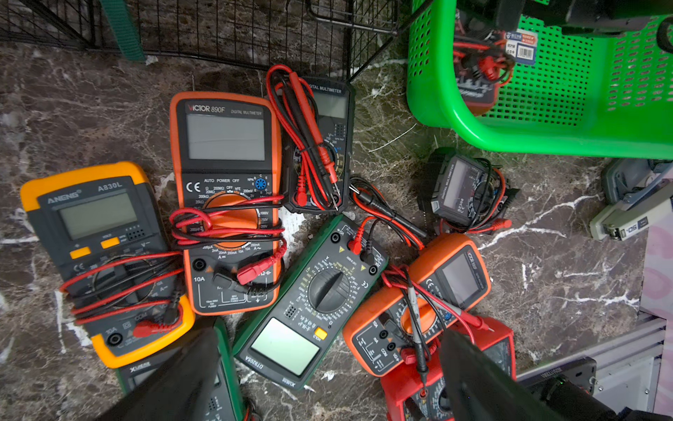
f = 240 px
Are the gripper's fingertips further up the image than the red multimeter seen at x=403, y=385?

Yes

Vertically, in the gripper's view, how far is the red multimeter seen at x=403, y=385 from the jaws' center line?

18.3 centimetres down

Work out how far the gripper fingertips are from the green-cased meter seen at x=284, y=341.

Roughly 16.3 centimetres

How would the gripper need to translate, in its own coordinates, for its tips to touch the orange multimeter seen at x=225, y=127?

8.0 centimetres left / 5.9 centimetres up / 12.8 centimetres forward

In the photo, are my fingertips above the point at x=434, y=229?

No

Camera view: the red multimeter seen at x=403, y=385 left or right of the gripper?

Right

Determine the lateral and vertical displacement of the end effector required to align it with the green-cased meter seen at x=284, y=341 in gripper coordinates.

4.4 centimetres left / 12.7 centimetres down

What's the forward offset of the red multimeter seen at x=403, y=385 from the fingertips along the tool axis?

Roughly 8.4 centimetres

